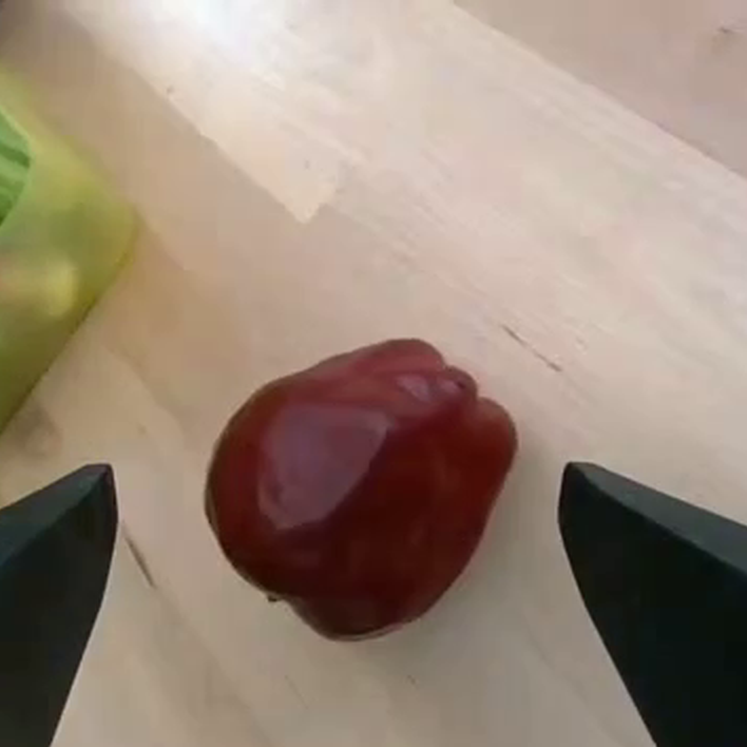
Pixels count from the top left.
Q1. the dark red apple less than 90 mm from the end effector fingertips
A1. Yes.

